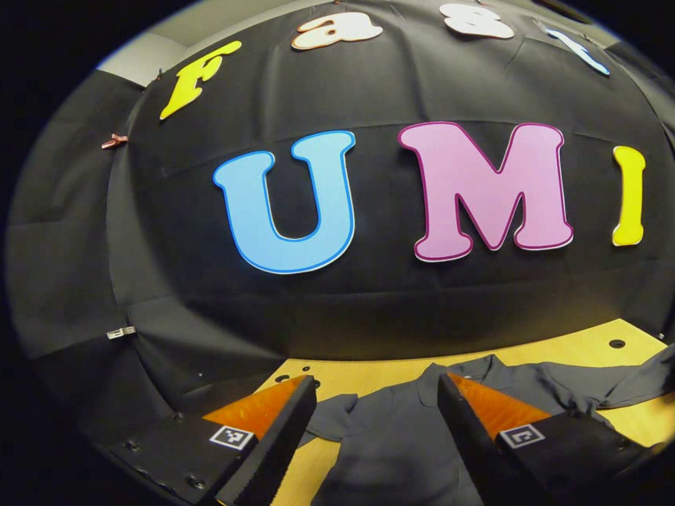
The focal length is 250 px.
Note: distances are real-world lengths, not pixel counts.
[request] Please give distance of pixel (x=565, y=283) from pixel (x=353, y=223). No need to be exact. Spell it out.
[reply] forty-nine centimetres
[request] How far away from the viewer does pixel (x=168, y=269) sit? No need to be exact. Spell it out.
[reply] sixty-five centimetres
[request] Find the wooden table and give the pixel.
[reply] (x=377, y=375)
